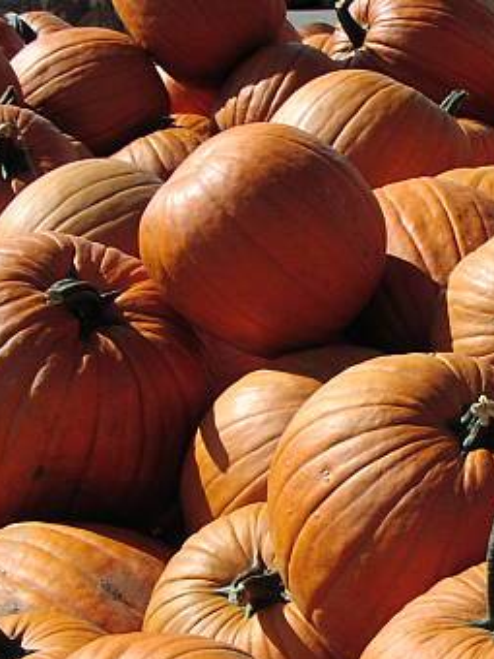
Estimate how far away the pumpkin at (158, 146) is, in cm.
466.0
